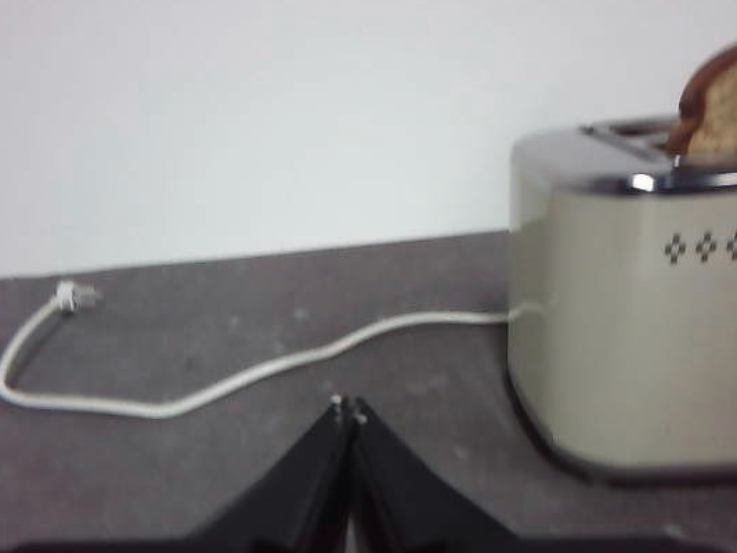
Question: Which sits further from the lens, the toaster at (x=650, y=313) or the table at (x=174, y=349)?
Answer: The table

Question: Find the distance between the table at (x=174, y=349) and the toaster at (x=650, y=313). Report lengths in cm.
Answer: 39.3 centimetres

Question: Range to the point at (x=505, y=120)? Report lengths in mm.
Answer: 747 millimetres

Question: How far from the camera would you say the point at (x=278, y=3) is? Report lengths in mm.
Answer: 670 millimetres

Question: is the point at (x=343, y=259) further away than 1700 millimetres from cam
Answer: No

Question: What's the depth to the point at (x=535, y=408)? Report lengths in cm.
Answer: 37.6 centimetres

